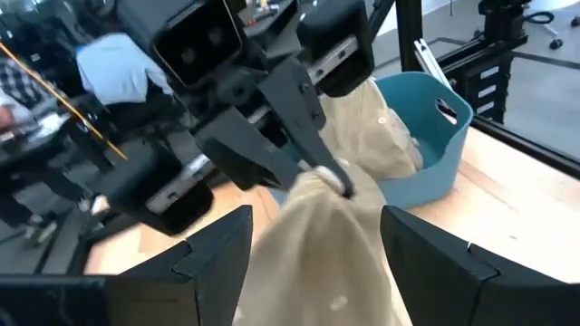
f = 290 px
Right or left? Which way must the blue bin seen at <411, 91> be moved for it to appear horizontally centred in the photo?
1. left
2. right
1

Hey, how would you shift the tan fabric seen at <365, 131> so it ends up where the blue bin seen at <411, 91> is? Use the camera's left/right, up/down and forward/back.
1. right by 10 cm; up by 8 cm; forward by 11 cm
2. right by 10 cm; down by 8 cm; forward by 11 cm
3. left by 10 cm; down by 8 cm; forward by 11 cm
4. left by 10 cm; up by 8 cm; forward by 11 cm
1

